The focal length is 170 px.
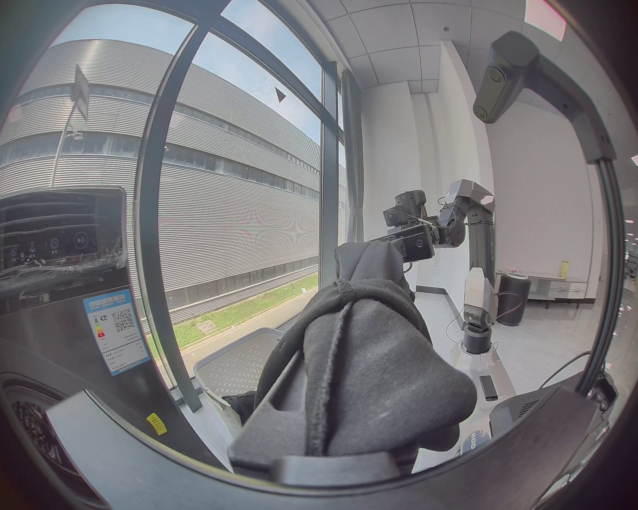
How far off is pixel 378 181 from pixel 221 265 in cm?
189.5

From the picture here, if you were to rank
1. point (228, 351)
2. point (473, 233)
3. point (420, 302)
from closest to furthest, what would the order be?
1. point (473, 233)
2. point (228, 351)
3. point (420, 302)

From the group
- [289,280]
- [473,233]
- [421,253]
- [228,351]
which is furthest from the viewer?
[289,280]

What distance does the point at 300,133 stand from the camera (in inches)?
47.18

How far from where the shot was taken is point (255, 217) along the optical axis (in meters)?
0.94

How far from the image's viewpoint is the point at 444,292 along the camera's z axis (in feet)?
6.52

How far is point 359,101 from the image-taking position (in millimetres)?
1820

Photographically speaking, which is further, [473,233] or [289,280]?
[289,280]

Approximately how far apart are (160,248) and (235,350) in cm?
48.4

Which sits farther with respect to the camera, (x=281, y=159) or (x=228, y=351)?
(x=281, y=159)

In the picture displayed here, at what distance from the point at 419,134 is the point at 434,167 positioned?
47.4cm

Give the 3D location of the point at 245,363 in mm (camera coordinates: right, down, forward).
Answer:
(-279, 391, 554)

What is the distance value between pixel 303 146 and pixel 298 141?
2.41 inches

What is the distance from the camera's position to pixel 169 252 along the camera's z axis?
55.6 cm

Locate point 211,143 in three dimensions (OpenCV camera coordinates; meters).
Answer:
(-0.522, -0.546, 0.657)

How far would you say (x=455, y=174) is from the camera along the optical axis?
1.57 metres

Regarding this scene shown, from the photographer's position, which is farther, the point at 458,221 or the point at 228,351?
the point at 228,351

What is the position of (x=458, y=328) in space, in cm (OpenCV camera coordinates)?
(123.3, 64.0, 125.8)

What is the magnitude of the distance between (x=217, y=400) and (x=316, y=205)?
1408 mm

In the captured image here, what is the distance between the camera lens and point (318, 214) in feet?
4.93

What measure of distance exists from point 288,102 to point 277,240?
3.466 feet

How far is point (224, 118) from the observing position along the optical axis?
2.224 ft

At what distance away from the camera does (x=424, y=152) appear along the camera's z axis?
1801 millimetres
